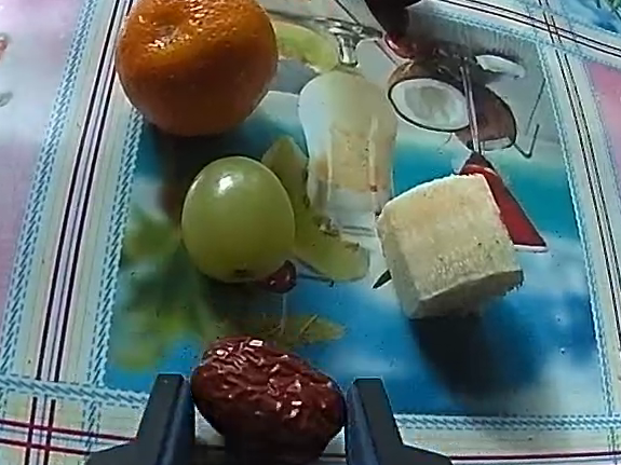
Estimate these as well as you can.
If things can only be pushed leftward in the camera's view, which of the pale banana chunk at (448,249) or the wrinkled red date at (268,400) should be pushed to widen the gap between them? the wrinkled red date
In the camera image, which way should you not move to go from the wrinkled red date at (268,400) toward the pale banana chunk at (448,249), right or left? left
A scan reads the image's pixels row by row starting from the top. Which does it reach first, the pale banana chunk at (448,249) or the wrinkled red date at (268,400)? the pale banana chunk
